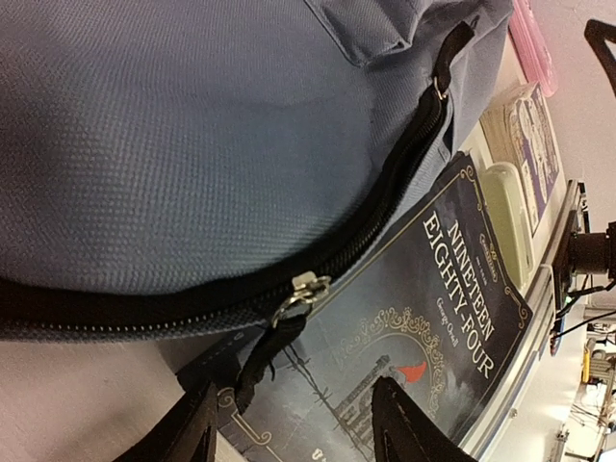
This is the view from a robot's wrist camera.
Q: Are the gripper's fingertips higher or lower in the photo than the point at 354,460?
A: The gripper's fingertips are higher in the photo.
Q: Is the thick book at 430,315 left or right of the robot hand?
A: right
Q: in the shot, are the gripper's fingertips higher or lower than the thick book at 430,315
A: The gripper's fingertips are lower in the shot.
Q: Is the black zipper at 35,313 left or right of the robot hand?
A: left
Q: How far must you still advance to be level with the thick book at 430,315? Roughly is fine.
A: Looks like 0.06 m.
